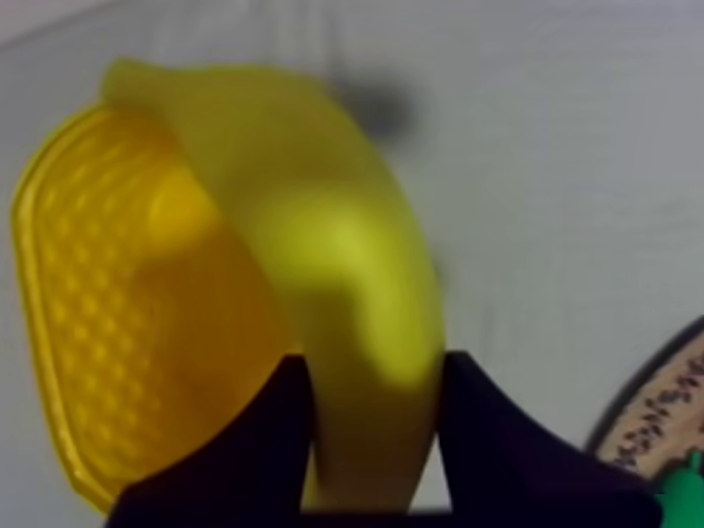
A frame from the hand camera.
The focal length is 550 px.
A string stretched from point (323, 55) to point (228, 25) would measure 74mm.
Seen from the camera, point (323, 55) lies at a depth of 345mm.
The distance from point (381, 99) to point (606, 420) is 254mm.
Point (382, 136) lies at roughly 339mm from the camera.
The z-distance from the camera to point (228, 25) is 350mm.
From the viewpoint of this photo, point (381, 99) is 340mm away.
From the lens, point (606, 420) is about 313mm away.
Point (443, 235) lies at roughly 334mm from the camera.
